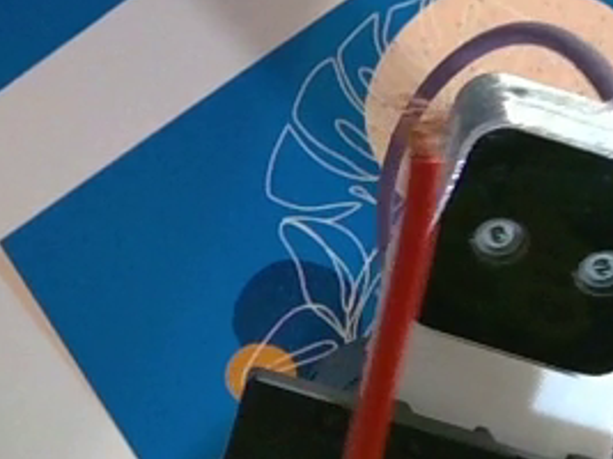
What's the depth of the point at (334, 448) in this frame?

The camera is 16.0 centimeters from the point at (334, 448).

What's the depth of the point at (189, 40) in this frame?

The camera is 77.2 centimeters from the point at (189, 40).

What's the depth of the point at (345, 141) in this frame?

The camera is 77.0 centimeters from the point at (345, 141).

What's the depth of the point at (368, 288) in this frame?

The camera is 77.5 centimeters from the point at (368, 288).

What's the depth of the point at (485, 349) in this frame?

The camera is 16.2 centimeters from the point at (485, 349).

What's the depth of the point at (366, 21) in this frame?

The camera is 76.2 centimeters from the point at (366, 21).

